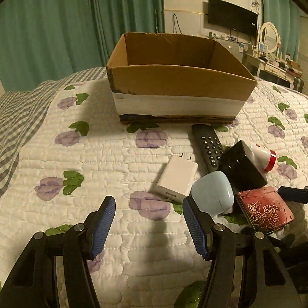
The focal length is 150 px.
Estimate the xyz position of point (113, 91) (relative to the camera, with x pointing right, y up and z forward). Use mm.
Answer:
(-54, 84, 176)

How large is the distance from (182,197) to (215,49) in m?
0.344

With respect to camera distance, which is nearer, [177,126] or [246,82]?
[246,82]

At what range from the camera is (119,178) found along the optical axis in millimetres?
180

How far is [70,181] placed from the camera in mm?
164

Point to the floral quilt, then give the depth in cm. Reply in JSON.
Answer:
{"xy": [83, 177], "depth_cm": 17.2}

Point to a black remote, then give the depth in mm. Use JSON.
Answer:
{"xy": [208, 144], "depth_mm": 209}

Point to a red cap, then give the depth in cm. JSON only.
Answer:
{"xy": [270, 160], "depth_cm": 17.6}

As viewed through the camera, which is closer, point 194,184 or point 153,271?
point 153,271

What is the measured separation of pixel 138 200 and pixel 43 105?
1.089ft

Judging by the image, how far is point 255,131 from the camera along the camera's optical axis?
0.798ft

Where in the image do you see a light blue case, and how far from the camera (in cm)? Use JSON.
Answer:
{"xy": [213, 192], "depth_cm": 14.6}

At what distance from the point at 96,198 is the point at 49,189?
6.9cm

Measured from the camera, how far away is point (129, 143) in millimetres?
219

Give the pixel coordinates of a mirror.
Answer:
(270, 35)

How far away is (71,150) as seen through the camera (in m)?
0.200

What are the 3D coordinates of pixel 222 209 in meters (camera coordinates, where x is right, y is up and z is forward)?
(0.074, -0.058, 0.136)

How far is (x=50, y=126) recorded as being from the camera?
0.230 metres

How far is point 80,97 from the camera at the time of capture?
10.97 inches

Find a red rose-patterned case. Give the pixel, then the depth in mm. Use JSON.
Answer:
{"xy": [265, 208], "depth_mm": 125}

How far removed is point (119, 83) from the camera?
16.4 centimetres

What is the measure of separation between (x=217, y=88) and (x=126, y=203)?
19.0cm

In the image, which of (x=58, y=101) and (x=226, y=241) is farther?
(x=58, y=101)
